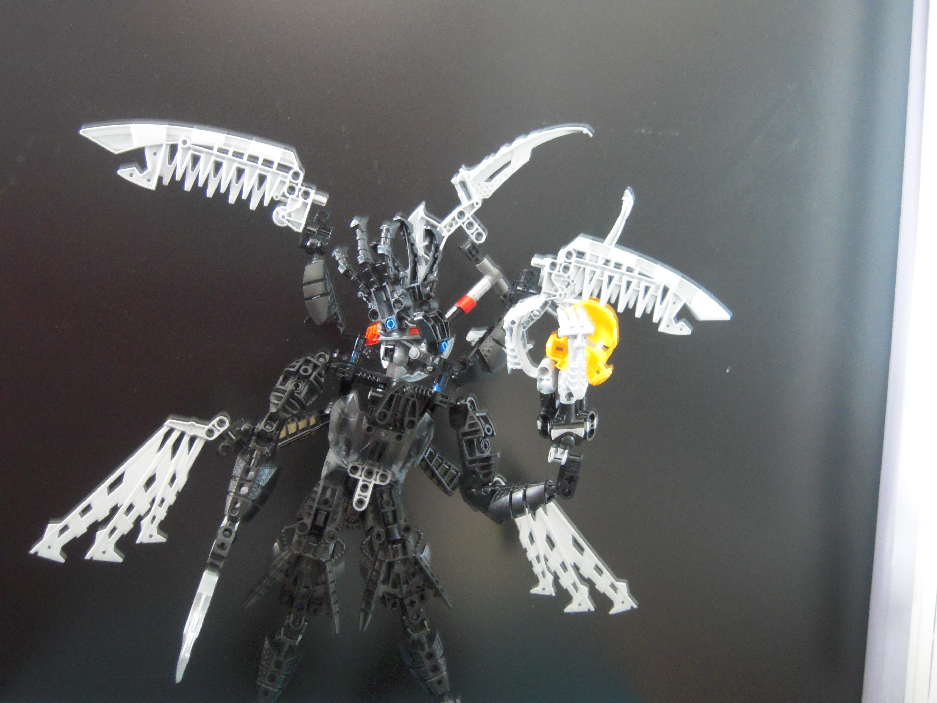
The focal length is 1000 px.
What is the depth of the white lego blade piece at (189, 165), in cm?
53.2
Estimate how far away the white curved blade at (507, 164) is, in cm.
56.5
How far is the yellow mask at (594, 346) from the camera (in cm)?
57.8
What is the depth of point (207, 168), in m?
0.52
